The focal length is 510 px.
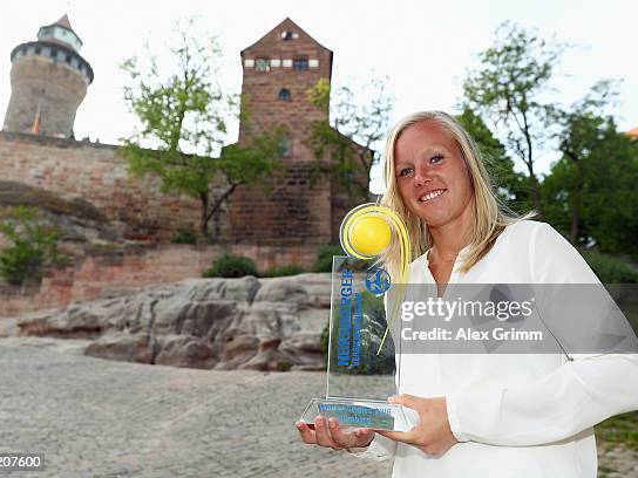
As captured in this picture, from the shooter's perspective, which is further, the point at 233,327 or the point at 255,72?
the point at 255,72

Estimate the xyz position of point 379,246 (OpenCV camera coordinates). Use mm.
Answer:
(157, 20, 1328)

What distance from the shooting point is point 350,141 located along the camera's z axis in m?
23.8

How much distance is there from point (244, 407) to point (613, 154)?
1934cm

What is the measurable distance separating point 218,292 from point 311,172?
1302cm

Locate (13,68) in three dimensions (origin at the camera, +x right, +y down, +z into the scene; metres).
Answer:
(-25.24, -14.10, 42.49)

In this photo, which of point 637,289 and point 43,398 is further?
point 637,289

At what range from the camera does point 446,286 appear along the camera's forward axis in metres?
1.37

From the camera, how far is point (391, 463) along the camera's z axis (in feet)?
18.8

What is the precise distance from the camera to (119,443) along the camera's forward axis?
579 centimetres

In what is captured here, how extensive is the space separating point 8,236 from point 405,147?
908 inches

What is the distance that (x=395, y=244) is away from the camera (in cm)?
140

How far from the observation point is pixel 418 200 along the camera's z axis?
4.63 feet

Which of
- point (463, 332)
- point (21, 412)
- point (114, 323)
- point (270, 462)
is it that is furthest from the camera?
point (114, 323)

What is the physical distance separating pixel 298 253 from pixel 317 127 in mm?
7769

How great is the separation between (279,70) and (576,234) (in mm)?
16217

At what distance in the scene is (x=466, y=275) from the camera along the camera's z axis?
4.28ft

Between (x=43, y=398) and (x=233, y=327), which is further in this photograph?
(x=233, y=327)

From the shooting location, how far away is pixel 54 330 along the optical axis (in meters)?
14.6

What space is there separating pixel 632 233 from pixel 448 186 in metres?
25.0

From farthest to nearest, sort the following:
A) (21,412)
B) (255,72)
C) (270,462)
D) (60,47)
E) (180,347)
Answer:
(60,47), (255,72), (180,347), (21,412), (270,462)

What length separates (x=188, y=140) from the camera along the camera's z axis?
22.9 metres

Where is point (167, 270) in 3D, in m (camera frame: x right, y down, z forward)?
(-5.58, 1.14, 18.87)
